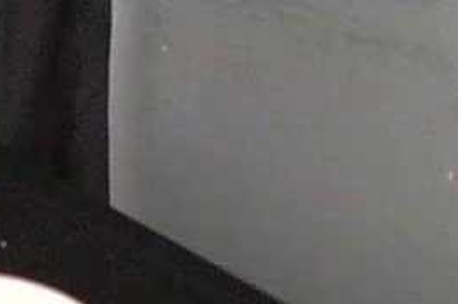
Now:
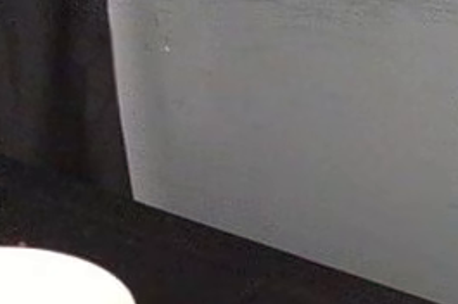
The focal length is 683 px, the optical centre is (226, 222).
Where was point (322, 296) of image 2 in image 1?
out of view
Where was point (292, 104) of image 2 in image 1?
[280, 126]
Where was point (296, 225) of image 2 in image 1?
[265, 242]
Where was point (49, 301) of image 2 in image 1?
out of view
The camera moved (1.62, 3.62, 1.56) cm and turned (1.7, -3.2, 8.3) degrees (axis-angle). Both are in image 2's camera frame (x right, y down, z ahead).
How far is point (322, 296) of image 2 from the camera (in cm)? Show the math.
Match in image 1: out of view, so can't triangulate
Estimated depth ≈ 41.7 cm
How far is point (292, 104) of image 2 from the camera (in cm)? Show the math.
Match in image 1: (280, 126)
Lens distortion: small
Corrected for the turn = (280, 126) rotated by (-1.7, 3.2, -8.3) degrees = (305, 137)
Parallax in y = 137 − 104 = 33 px
Pixels from centre = 137 − 222 = -85 px
Depth = (focal length × move down − pixels from centre × move ahead) / parallax = (683 × 3.62 − (-85) × 1.56) / 33 = (2472.46 − (-132.6)) / 33 = 2605.06 / 33 = 78.9 cm
